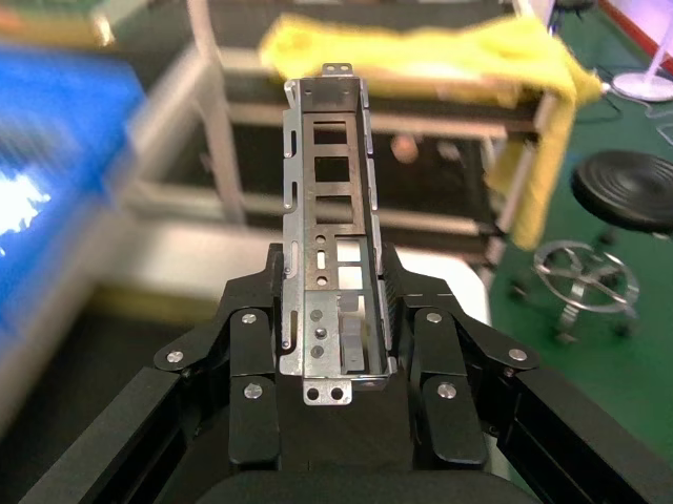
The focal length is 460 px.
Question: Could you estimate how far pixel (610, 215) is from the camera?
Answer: roughly 138.1 cm

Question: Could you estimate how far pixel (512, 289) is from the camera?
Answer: roughly 174.4 cm

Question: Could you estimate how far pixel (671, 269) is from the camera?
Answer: roughly 195.6 cm

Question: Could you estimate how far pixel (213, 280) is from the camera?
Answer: roughly 53.2 cm

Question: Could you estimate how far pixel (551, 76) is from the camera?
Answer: roughly 89.3 cm

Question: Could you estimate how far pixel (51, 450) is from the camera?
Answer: roughly 38.5 cm

